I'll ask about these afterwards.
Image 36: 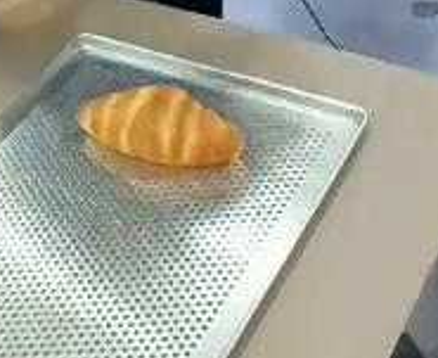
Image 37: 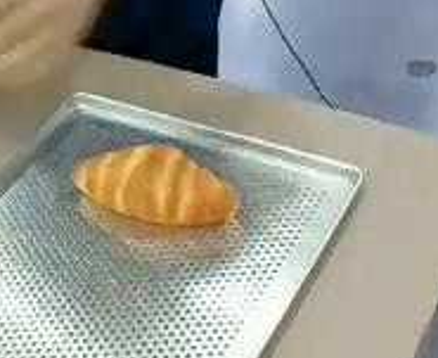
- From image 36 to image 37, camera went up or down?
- up
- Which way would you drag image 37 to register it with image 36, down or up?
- up
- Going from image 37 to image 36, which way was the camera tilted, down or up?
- down
